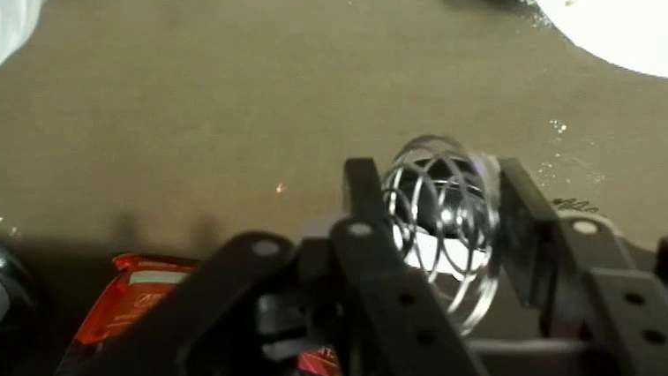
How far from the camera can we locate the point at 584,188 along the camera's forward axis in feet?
1.444

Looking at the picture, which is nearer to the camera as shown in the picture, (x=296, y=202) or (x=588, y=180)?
(x=588, y=180)

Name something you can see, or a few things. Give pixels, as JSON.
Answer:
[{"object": "silver wire ball", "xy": [439, 215]}]

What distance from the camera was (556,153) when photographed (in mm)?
422

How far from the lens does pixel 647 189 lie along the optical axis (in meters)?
0.429

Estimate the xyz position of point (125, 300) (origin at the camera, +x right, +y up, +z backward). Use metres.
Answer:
(-0.180, -0.097, -0.565)

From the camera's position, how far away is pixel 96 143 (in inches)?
20.17

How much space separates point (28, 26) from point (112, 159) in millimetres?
328

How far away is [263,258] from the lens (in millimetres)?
117

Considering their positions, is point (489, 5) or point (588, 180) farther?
point (588, 180)

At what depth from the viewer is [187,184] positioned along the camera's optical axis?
52.4cm

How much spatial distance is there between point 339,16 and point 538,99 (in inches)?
5.18

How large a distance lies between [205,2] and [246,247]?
307 millimetres

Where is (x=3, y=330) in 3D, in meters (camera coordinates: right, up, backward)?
(-0.365, -0.157, -0.721)

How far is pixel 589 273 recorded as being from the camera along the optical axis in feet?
0.352

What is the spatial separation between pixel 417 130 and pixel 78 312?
1.558 ft

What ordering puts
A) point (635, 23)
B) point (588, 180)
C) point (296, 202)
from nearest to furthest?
point (635, 23), point (588, 180), point (296, 202)

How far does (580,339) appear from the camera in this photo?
10.9 cm
